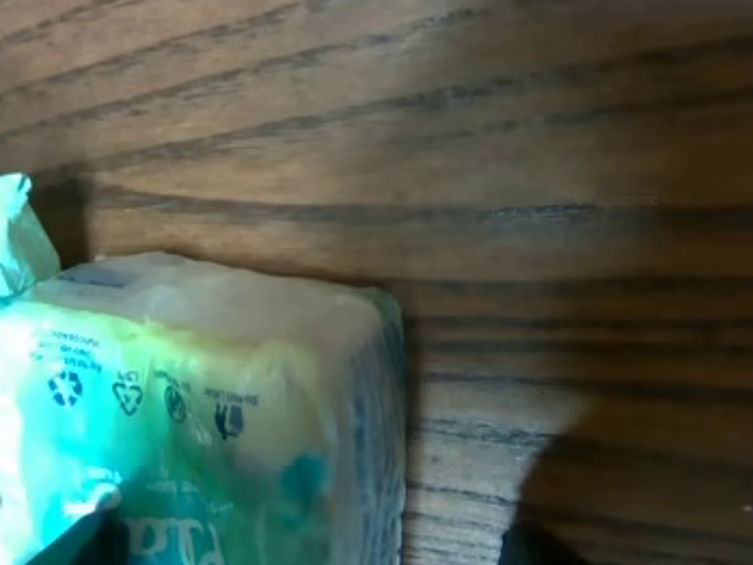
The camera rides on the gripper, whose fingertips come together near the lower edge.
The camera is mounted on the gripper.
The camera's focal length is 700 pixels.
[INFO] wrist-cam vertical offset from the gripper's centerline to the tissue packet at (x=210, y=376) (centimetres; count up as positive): 3
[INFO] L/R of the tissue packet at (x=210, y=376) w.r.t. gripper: left
